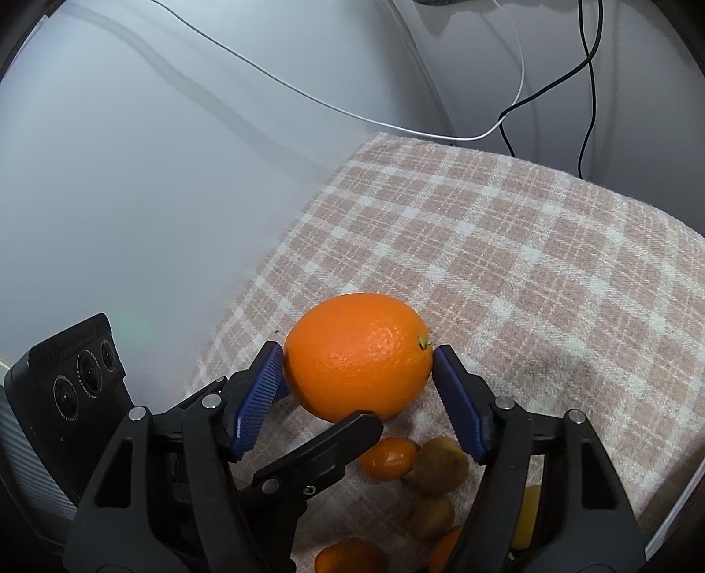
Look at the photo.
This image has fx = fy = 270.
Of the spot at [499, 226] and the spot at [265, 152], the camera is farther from the spot at [265, 152].
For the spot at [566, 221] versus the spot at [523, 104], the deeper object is the spot at [523, 104].
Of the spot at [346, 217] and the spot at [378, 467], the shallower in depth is the spot at [378, 467].
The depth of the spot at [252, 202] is 0.237 m.
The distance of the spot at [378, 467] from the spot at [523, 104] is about 0.395 m.
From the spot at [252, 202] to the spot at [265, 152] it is 0.049 m.
